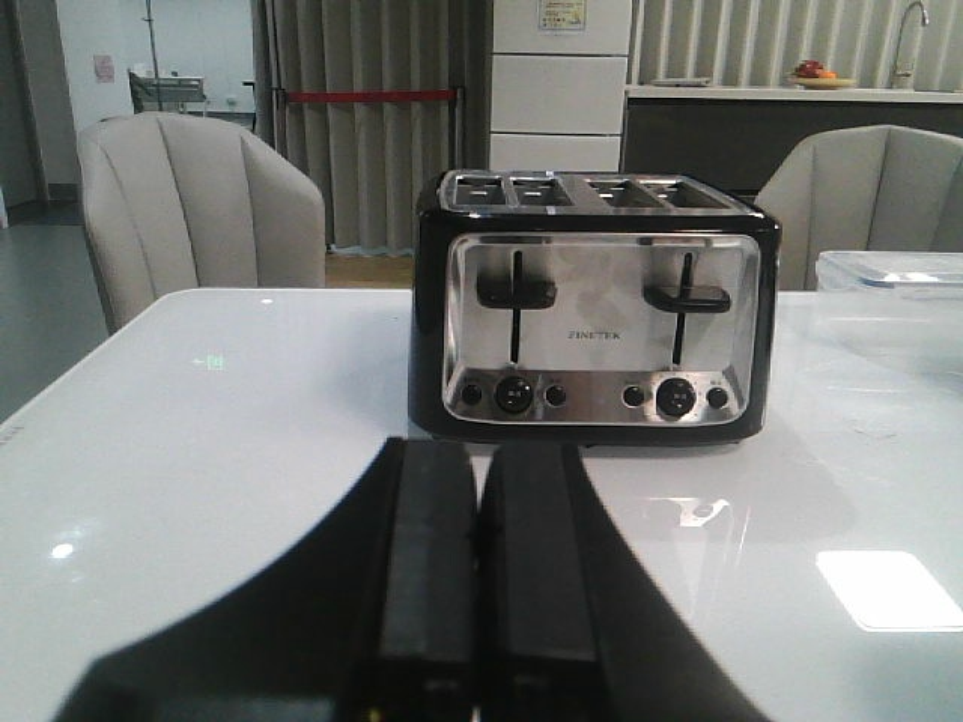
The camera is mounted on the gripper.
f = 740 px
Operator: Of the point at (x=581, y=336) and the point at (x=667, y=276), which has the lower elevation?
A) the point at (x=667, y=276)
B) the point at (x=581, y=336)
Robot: B) the point at (x=581, y=336)
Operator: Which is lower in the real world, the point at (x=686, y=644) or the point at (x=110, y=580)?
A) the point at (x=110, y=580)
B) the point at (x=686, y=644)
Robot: A) the point at (x=110, y=580)
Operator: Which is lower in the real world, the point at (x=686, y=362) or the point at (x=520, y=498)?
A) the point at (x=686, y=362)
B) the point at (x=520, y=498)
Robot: A) the point at (x=686, y=362)
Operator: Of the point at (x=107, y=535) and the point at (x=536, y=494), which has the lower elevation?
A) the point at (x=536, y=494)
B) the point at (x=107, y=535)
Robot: B) the point at (x=107, y=535)
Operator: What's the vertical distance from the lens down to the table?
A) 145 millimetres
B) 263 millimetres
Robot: B) 263 millimetres
